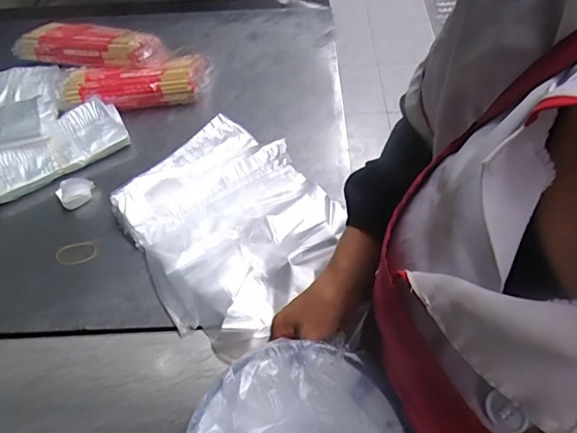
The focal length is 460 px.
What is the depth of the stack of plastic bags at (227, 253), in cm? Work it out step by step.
Edge pixels: (140, 175), (266, 342)
True span ≈ 26.8 cm
Span in the image = √((266 - 140)² + (342 - 175)²) = 209 px
Distance = focal length × true span / span in the image = 460 × 26.8 / 209 = 59.0 cm
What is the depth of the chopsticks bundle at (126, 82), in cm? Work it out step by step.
Edge pixels: (61, 94), (207, 77)
True span ≈ 22.8 cm
Span in the image = √((207 - 61)² + (94 - 77)²) = 147 px
Distance = focal length × true span / span in the image = 460 × 22.8 / 147 = 71.3 cm
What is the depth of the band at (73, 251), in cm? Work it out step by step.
Edge pixels: (55, 257), (98, 249)
True span ≈ 5.7 cm
Span in the image = √((98 - 55)² + (257 - 249)²) = 44 px
Distance = focal length × true span / span in the image = 460 × 5.7 / 44 = 59.6 cm
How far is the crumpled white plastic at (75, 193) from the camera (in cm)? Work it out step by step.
Edge pixels: (55, 193), (92, 193)
True span ≈ 5.0 cm
Span in the image = 92 - 55 = 37 px
Distance = focal length × true span / span in the image = 460 × 5.0 / 37 = 62.2 cm
